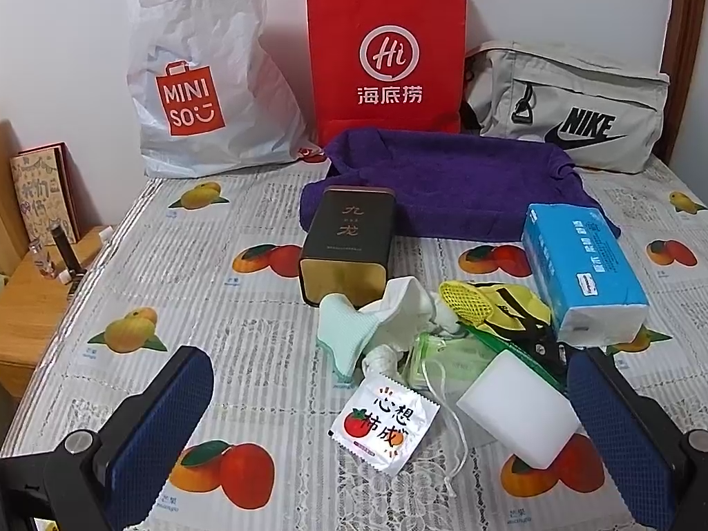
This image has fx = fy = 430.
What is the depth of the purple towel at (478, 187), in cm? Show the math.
True size ≈ 33.8 cm
Opposite edges: (326, 178), (588, 194)
Size in pixels = √((588 - 326)² + (194 - 178)²) = 262 px
Distance = focal length · true size / size in pixels = 430 · 33.8 / 262 = 55.5 cm
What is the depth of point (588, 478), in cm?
25.2
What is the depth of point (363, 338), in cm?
31.1
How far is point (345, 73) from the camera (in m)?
0.587
